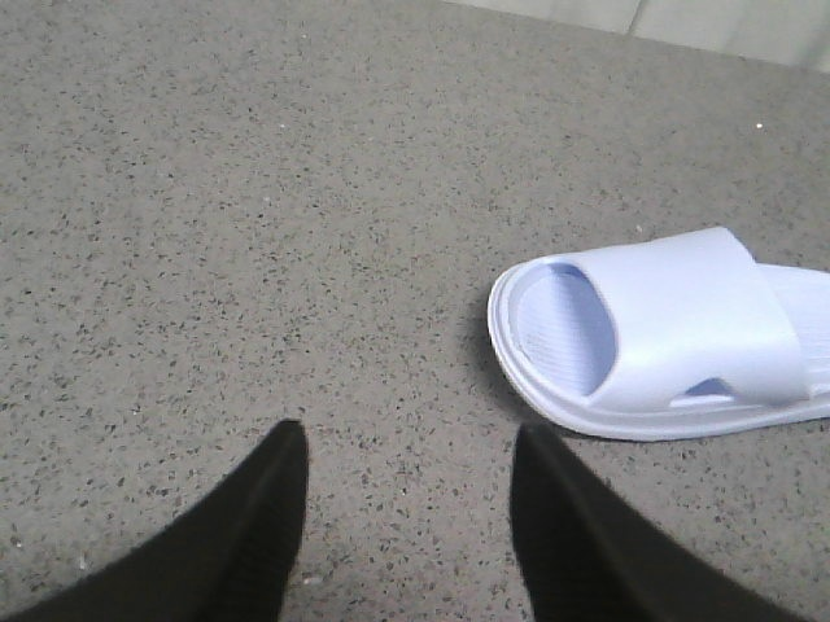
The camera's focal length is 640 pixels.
Would moving the gripper 9 centimetres in its pointing direction leave it still before the slipper located at (669, 337)?
Yes.
Which way must you shift to be aligned with the slipper located at (669, 337): left or right?
Right.
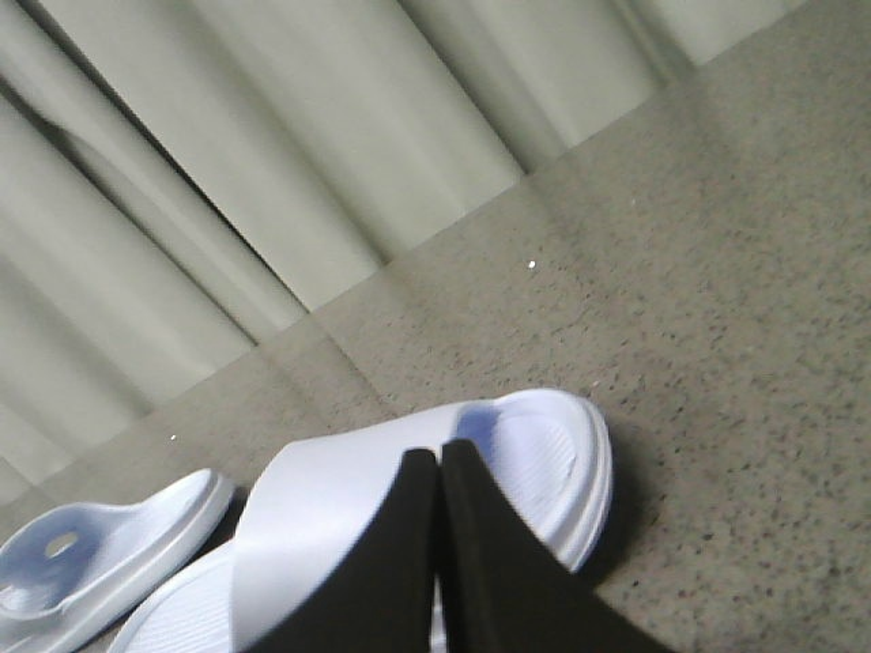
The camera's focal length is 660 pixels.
Would moving the gripper 40 centimetres in its pointing direction leave it still before the slipper located at (86, 561)?
No.
Which way must you shift to be aligned with the slipper located at (86, 561): left or right?
Left.
